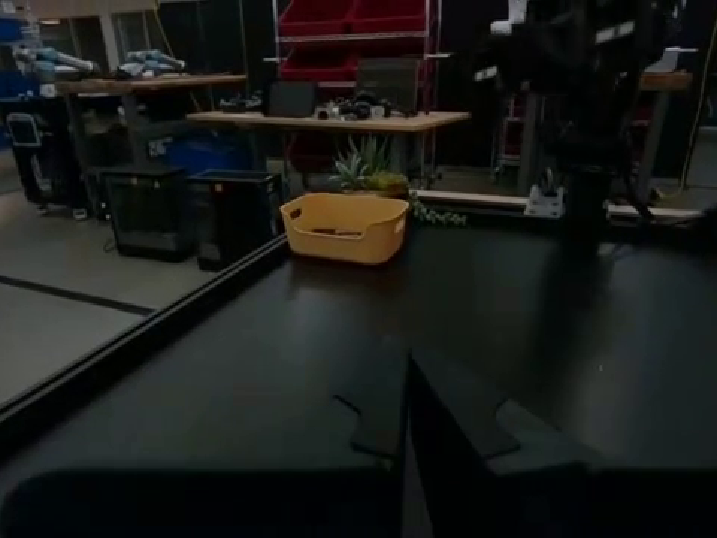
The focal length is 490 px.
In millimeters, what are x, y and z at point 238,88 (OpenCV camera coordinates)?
(-944, -1410, 3786)

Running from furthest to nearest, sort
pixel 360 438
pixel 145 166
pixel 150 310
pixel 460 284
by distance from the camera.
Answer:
pixel 145 166
pixel 150 310
pixel 460 284
pixel 360 438

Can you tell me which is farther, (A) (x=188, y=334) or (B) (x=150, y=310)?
(B) (x=150, y=310)

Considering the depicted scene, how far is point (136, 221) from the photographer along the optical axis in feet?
9.132

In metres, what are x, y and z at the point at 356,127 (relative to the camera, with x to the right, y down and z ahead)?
(-0.013, -0.732, 2.516)

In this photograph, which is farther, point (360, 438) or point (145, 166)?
point (145, 166)

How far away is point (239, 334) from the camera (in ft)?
1.482

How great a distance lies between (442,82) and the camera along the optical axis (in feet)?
10.781

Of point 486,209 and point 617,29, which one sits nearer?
point 617,29

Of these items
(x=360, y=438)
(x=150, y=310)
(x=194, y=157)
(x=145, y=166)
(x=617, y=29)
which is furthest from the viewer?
(x=194, y=157)

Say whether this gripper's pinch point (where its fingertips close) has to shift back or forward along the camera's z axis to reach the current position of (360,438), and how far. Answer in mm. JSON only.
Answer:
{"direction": "back", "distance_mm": 47}

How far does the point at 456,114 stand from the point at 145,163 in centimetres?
194.6

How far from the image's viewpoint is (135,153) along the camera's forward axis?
10.414 feet

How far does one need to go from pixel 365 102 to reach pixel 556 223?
2.258 metres

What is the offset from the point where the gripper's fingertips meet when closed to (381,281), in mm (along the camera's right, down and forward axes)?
(17, -5, 444)

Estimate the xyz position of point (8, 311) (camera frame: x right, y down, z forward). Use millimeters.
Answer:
(-1642, 200, 2234)

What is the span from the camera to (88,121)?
132.85 inches

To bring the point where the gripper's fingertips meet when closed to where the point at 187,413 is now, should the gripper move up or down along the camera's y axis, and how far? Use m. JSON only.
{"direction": "down", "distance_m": 0.086}

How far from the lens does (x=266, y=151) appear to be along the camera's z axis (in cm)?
357.3

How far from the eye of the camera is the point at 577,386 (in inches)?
14.48

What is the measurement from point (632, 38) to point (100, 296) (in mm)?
2461

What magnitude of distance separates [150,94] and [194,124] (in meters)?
0.372

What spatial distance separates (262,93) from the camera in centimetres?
303.2

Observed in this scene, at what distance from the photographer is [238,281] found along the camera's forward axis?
54.3 cm

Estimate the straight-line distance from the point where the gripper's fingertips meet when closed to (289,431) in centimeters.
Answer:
24.6

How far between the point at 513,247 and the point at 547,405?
32.3 centimetres

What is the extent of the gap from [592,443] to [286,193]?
8.113 feet
